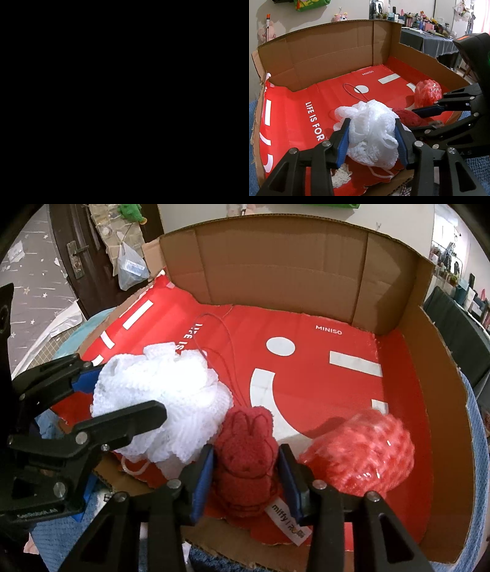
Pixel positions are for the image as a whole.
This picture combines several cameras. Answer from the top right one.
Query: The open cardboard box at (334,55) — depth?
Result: 0.250 meters.
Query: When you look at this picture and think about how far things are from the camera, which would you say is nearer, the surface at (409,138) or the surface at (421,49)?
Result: The surface at (409,138).
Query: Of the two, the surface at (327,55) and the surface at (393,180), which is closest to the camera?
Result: The surface at (393,180).
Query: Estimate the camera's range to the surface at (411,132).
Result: 0.094 meters.
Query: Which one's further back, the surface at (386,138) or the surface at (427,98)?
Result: The surface at (427,98).
